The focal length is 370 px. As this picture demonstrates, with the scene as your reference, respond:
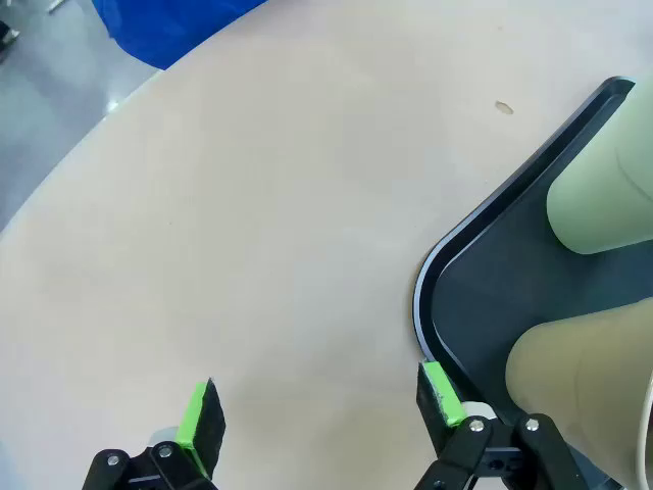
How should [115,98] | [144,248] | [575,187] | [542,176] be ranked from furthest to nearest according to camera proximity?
[115,98], [144,248], [542,176], [575,187]

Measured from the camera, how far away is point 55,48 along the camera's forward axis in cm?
147.7

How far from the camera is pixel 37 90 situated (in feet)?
4.645

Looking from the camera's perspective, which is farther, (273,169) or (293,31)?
(293,31)

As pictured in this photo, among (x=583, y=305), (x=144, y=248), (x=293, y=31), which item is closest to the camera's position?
(x=583, y=305)

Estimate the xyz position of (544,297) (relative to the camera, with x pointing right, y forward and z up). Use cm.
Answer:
(15.0, 22.2, -3.2)

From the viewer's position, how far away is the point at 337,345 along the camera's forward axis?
0.236m

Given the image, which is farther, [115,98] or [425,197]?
[115,98]

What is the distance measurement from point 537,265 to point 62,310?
0.379 meters

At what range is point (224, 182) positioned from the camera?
0.871 ft

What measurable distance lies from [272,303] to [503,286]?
0.510 feet

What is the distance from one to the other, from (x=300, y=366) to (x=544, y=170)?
22.6cm

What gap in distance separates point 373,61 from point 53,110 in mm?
1830

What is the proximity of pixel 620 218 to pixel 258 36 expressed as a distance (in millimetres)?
314

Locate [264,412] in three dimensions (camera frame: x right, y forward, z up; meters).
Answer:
(-0.042, 0.232, -0.110)

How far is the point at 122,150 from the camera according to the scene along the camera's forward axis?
0.283 metres

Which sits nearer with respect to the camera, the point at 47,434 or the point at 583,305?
the point at 583,305

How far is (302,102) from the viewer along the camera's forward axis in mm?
272

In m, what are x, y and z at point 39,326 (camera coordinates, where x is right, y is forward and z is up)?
(-0.264, 0.262, -0.070)

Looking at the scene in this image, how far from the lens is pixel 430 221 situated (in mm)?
245

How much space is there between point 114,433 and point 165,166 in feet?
0.726

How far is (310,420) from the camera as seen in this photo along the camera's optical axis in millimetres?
228

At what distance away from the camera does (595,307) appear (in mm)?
216
